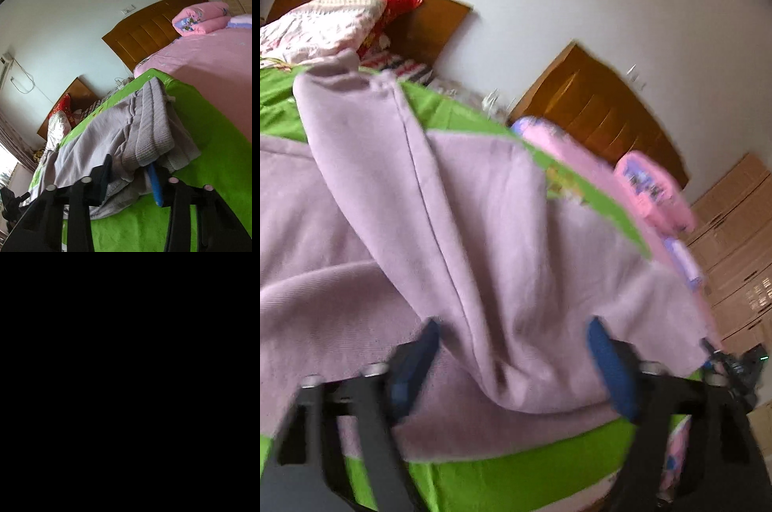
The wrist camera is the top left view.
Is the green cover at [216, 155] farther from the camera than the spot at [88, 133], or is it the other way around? spot at [88, 133]
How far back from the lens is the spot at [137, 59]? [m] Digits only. 1.298
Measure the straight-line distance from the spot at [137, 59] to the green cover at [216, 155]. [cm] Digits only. 145.9
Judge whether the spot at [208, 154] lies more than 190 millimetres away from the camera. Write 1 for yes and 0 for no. 0
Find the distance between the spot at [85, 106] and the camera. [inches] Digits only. 70.2
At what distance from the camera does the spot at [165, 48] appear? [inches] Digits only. 40.8
